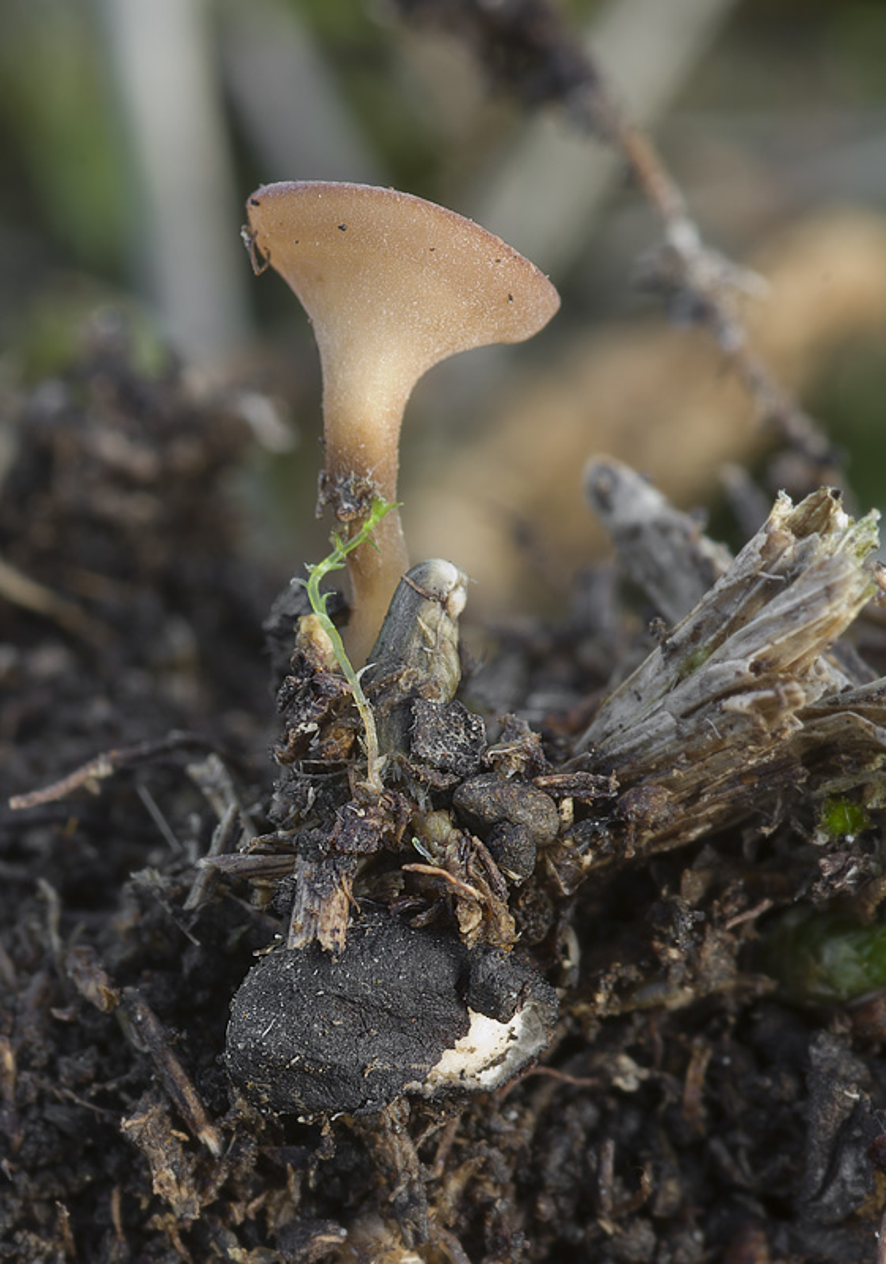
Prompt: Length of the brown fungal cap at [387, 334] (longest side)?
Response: Judging from the image, the brown fungal cap at [387, 334] is about 1.2 centimetres long.

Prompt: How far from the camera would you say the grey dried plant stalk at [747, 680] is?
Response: The scene depth at the grey dried plant stalk at [747, 680] is 4.0 centimetres.

